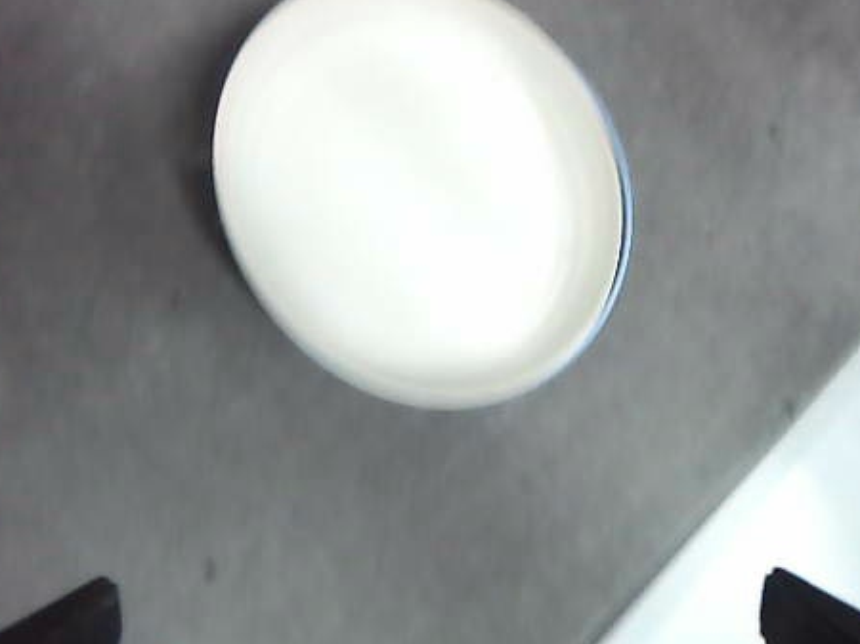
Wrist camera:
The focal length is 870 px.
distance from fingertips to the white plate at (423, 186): 12.8 inches
